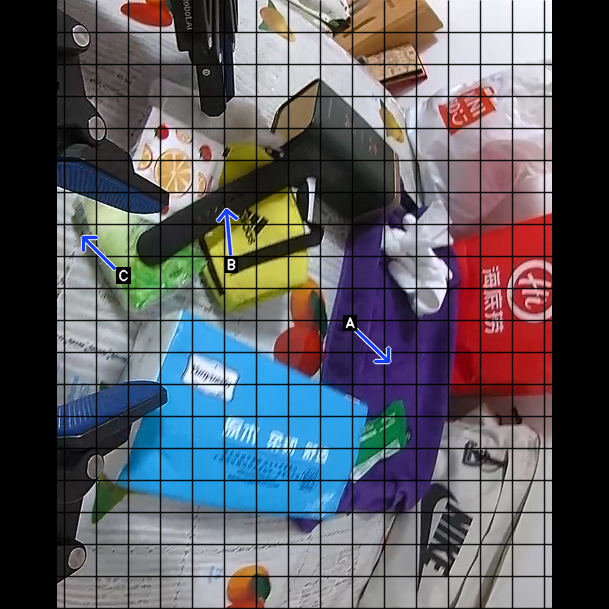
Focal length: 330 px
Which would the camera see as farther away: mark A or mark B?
mark A
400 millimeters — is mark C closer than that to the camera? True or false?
True.
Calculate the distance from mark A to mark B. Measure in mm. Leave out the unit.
240
